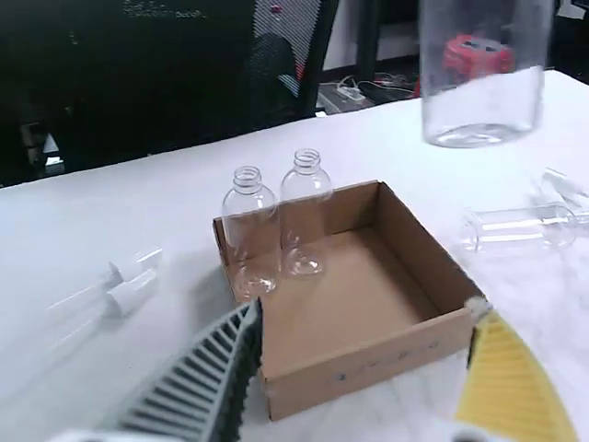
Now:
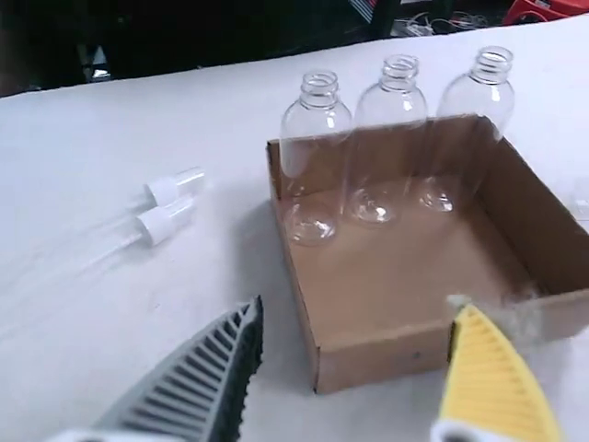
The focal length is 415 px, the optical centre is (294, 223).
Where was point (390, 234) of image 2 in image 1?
[322, 282]
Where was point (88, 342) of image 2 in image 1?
[73, 405]
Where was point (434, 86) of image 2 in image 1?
[349, 155]
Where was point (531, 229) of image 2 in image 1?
[425, 266]
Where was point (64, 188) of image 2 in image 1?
[37, 274]
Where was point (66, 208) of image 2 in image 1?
[40, 292]
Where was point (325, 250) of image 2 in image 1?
[270, 302]
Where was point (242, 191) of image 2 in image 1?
[196, 259]
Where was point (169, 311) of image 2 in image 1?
[142, 370]
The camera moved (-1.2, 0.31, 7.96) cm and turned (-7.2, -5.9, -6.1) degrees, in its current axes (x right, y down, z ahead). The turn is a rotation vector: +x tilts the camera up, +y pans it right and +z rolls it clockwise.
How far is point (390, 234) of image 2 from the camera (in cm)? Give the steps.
Match in image 1: (322, 282)
Lens distortion: small
Without the rotation = (322, 282) rotated by (7.2, 5.9, 6.1) degrees = (361, 235)
Shift in x = 361 - 390 = -29 px
Pixels from centre = 361 - 294 = 67 px
Depth = (focal length * move right - pixels from centre * move ahead) / shift = (415 * (-1.2) - 67 * 7.96) / (-29) = (-498 - 533.32) / (-29) = -1031.32 / (-29) = 35.6 cm
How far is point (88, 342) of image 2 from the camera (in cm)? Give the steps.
Match in image 1: (73, 405)
Lens distortion: small
Without the rotation = (73, 405) rotated by (7.2, 5.9, 6.1) degrees = (119, 319)
Shift in x = 119 - 88 = 31 px
Pixels from centre = 119 - 294 = -175 px
Depth = (focal length * move right - pixels from centre * move ahead) / shift = (415 * (-1.2) - (-175) * 7.96) / 31 = (-498 - (-1393)) / 31 = 895 / 31 = 28.9 cm
